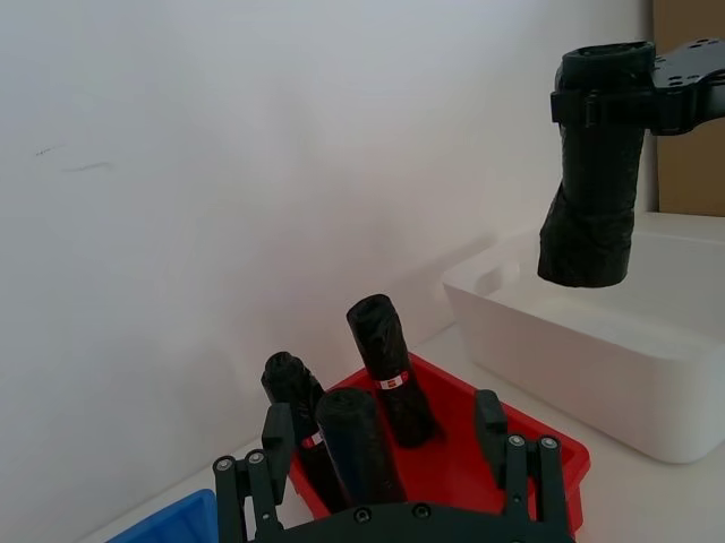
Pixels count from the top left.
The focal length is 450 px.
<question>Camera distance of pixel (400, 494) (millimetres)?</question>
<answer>308 mm.</answer>
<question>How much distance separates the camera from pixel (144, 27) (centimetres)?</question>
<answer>Somewhere near 41.4 cm.</answer>
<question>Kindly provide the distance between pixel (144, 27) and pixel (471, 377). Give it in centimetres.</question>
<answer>I'd say 50.6 cm.</answer>
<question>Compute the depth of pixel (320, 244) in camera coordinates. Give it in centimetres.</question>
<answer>Approximately 54.0 cm.</answer>
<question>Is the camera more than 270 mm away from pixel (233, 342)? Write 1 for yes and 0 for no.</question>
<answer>1</answer>
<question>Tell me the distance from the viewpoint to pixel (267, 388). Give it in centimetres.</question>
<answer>Pixel (267, 388) sits about 35.8 cm away.</answer>
